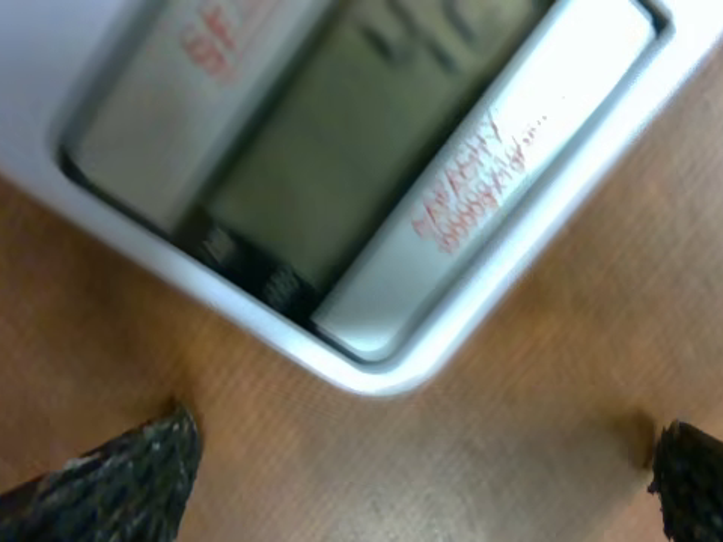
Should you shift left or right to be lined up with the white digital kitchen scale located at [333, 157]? Left, judging by the image.
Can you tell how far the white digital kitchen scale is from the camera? Its depth is about 68 millimetres.
